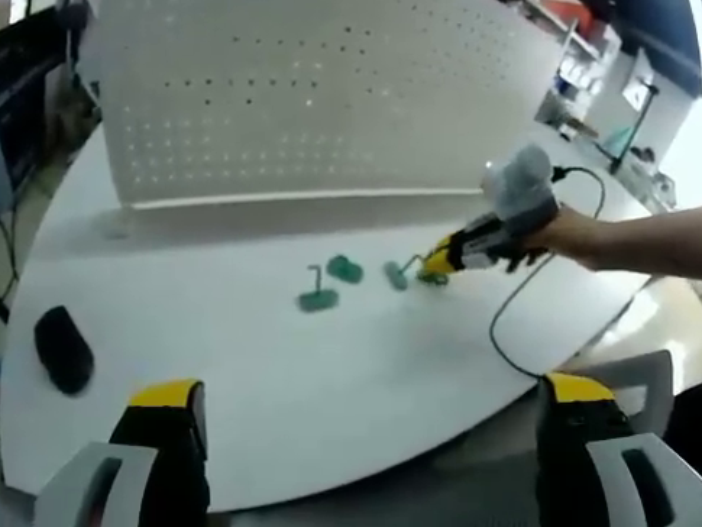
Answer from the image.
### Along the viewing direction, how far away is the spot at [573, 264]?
About 525 millimeters

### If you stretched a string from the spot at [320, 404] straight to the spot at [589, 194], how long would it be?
About 1174 millimeters

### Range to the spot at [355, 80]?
About 341 millimeters

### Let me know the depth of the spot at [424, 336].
About 346 millimeters

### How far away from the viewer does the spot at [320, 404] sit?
About 269 millimeters

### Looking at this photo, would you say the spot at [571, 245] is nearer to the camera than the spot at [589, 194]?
Yes

